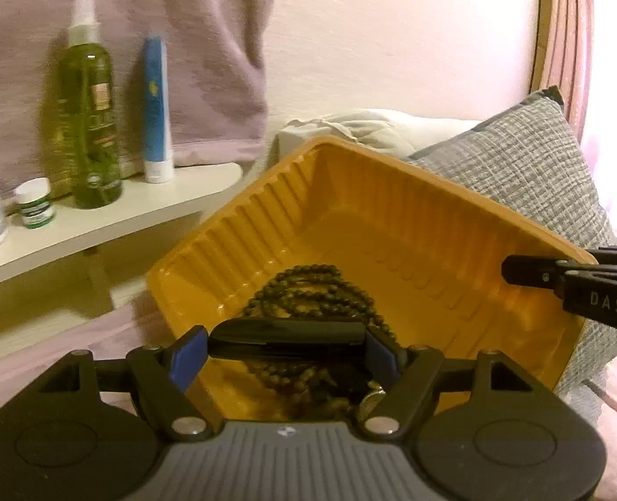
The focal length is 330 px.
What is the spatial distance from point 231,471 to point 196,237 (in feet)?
0.751

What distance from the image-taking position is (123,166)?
10.37 inches

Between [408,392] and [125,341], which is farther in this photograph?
[125,341]

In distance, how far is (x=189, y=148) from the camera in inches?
12.04

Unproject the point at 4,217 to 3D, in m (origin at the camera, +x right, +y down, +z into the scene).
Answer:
(-0.243, -0.027, 0.178)

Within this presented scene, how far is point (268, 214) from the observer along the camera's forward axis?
28.6 cm

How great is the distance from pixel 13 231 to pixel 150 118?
0.499 ft

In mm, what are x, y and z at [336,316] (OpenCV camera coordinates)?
(21, 48, 237)

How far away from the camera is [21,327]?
22.0cm

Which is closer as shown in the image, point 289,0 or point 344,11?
point 289,0

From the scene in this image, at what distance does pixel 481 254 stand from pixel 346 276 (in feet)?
0.362

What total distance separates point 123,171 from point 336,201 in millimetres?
205

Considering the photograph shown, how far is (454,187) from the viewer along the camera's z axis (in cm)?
21.1

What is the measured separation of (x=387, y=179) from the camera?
254 millimetres

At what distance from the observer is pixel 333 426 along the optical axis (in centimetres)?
6.1

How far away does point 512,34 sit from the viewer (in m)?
0.950

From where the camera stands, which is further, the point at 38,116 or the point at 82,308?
the point at 82,308

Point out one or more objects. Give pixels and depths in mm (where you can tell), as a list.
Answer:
- yellow tray (383,179): 257 mm
- dark beaded necklace (317,290)
